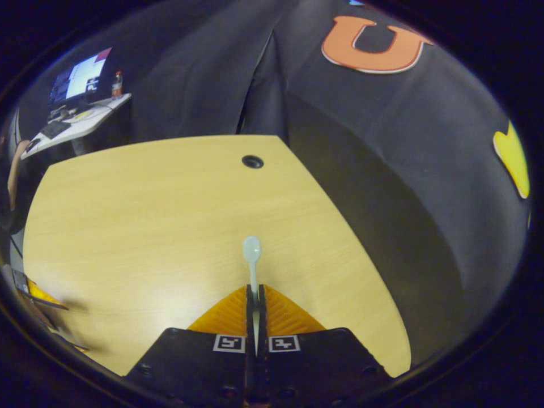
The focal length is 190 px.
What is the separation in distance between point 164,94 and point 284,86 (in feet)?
1.818

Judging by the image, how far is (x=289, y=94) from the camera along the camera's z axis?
0.493 m

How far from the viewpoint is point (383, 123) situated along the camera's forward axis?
0.260 m

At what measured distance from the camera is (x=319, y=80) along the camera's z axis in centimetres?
37.5

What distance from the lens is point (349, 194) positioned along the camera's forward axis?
36.1 cm

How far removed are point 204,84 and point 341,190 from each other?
2.271ft

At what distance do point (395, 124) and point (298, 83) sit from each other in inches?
14.30

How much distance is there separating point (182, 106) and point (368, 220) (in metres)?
0.853

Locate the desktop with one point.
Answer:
[148, 215]

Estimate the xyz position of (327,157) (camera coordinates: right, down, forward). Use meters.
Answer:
(0.135, -0.125, 0.408)

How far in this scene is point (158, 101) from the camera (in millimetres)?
591

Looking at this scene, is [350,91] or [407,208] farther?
[350,91]

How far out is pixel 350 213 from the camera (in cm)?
36.2

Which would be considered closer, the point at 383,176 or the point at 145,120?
the point at 383,176

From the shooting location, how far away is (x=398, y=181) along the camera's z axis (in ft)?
0.843

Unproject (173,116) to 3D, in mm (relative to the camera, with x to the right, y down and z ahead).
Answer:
(-460, -483, 673)

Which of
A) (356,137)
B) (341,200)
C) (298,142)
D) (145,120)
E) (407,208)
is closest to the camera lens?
(407,208)

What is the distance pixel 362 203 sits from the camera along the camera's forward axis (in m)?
0.332
